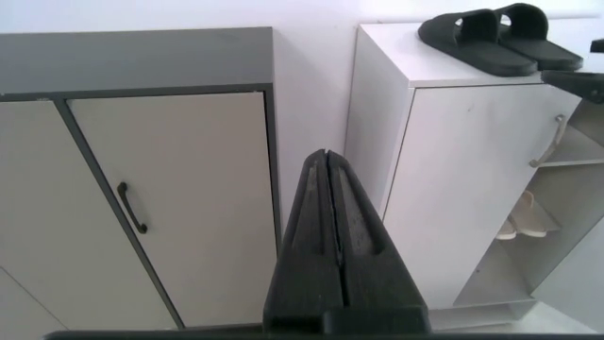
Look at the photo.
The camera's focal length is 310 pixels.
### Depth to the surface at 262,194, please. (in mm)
473 millimetres.

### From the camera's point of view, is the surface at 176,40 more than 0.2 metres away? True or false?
True.

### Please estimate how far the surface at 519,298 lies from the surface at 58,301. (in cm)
108.6 centimetres.

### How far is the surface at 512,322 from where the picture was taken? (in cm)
89.7 centimetres.

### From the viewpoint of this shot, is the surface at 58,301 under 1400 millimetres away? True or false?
True.

